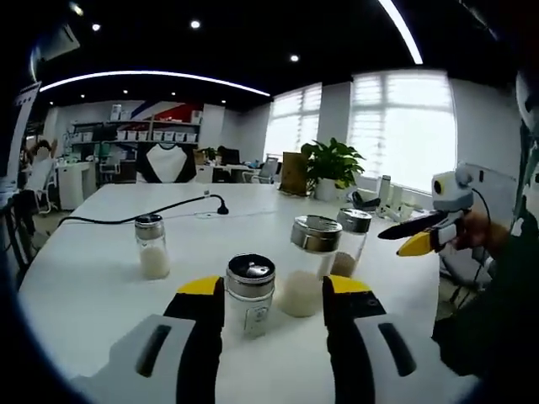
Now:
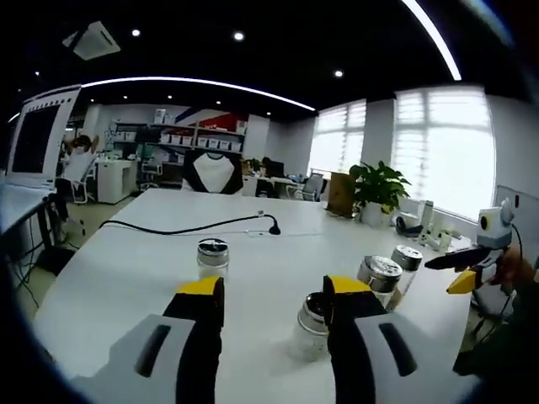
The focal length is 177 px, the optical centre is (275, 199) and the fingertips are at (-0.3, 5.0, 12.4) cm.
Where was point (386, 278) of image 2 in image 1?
[322, 234]
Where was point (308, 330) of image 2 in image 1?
[237, 297]
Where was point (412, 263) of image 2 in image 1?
[360, 225]
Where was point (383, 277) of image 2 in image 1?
[319, 233]
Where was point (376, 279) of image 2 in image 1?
[312, 237]
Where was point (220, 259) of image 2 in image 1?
[154, 231]
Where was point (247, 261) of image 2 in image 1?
[193, 240]
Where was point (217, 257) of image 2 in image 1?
[152, 229]
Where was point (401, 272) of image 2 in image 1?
[341, 228]
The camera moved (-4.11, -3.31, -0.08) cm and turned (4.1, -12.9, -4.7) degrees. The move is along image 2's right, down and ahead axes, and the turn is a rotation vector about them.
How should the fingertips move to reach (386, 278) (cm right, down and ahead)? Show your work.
Match in image 1: (322, 234)
Lens distortion: too large to triangulate
Depth ≈ 14.5 cm
Right of the camera ≈ 11.6 cm
Down from the camera ≈ 8.2 cm
From the fingertips = (right, down, depth) - fingertips = (11.6, 8.2, 14.5) - (-0.3, 5.0, 12.4) = (11.9, 3.2, 2.1) cm
Between the fingers? no
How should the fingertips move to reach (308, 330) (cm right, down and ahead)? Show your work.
Match in image 1: (237, 297)
Lens distortion: too large to triangulate
Depth ≈ 13.0 cm
Right of the camera ≈ 3.1 cm
Down from the camera ≈ 12.2 cm
From the fingertips = (right, down, depth) - fingertips = (3.1, 12.2, 13.0) - (-0.3, 5.0, 12.4) = (3.4, 7.2, 0.6) cm
Between the fingers? no
